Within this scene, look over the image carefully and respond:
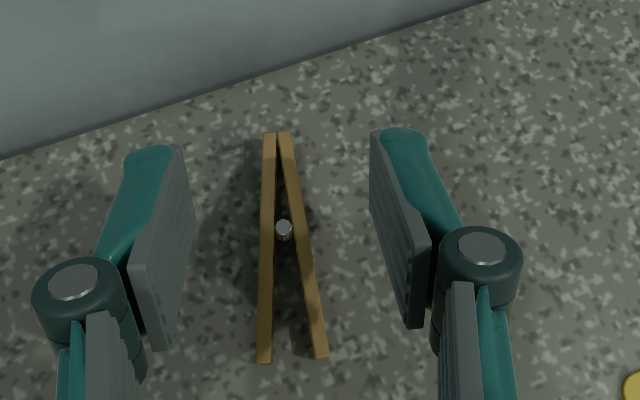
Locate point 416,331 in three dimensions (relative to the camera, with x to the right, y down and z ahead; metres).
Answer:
(0.030, 0.040, 0.176)

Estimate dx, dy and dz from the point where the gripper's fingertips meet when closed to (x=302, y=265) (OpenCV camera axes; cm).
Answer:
(0.4, 1.8, 3.6)

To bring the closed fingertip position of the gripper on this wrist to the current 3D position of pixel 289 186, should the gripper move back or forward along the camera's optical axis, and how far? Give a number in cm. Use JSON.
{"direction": "forward", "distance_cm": 4.3}

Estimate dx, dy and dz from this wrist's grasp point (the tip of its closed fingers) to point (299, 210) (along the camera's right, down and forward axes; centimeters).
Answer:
(0.3, 0.1, 4.1)

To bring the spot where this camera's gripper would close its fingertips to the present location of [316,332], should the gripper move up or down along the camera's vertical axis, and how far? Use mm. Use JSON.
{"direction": "down", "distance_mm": 36}

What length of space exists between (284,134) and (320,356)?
7.0 centimetres

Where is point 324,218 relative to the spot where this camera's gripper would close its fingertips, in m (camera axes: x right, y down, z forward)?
(0.011, 0.004, 0.051)

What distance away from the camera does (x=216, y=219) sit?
186 millimetres

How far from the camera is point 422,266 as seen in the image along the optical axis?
109mm

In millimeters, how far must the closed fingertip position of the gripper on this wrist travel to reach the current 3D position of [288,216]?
51

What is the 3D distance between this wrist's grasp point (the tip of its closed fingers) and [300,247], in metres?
0.039

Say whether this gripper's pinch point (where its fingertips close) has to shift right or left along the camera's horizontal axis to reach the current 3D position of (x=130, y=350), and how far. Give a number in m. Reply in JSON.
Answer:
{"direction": "left", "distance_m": 0.026}

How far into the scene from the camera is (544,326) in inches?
6.98

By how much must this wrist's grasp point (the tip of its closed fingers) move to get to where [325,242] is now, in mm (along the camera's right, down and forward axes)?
(11, 12, 48)

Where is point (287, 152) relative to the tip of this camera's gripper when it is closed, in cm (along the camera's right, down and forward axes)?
(-0.1, -1.7, 4.7)

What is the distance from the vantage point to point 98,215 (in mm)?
186

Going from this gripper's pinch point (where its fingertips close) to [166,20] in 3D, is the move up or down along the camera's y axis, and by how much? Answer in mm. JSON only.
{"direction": "up", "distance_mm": 52}

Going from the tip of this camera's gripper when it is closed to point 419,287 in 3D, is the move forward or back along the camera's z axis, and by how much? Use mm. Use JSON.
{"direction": "back", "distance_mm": 24}
